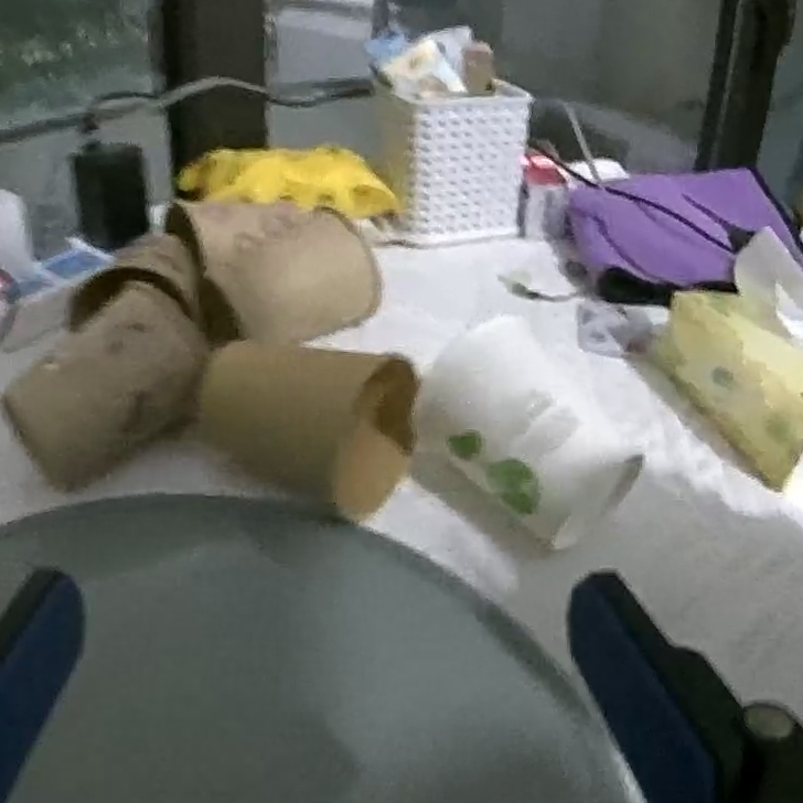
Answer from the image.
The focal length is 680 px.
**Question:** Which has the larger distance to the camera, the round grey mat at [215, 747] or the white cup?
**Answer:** The white cup

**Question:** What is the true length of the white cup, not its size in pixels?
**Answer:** 10.0 cm

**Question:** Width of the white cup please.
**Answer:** 6.1 cm

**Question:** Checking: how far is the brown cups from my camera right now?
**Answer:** 26.6 cm

